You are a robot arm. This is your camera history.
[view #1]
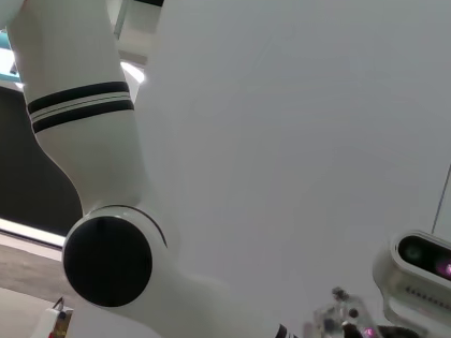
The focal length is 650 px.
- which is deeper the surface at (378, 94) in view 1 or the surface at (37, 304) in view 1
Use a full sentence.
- Between the surface at (378, 94) in view 1 and the surface at (37, 304) in view 1, the one lying at greater depth is the surface at (37, 304) in view 1.
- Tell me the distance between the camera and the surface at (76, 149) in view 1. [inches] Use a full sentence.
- The surface at (76, 149) in view 1 sits 17.6 inches from the camera.
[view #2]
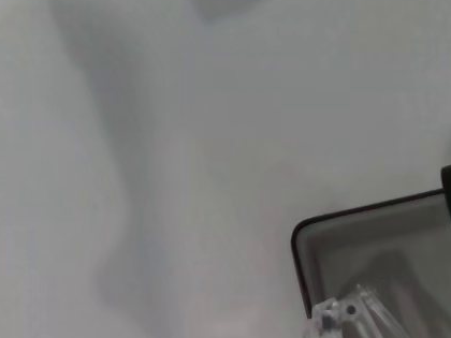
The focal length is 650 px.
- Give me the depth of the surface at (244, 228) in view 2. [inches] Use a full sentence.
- The surface at (244, 228) in view 2 is at a depth of 10.3 inches.
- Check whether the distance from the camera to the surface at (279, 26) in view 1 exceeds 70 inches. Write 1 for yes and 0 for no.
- 0
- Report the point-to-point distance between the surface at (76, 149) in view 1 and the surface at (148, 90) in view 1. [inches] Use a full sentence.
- The surface at (76, 149) in view 1 and the surface at (148, 90) in view 1 are 15.6 inches apart.
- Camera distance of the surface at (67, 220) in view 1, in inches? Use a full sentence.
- The surface at (67, 220) in view 1 lies at roughly 144.9 inches from the camera.
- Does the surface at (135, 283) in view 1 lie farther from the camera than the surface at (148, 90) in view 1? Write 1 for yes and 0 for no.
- 0
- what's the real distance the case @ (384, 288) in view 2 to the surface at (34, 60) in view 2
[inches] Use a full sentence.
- The distance of the case @ (384, 288) in view 2 from the surface at (34, 60) in view 2 is about 6.8 inches.
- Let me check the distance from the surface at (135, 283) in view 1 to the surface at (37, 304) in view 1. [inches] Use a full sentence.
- The surface at (37, 304) in view 1 lies at a distance from the surface at (135, 283) in view 1 of about 111.9 inches.
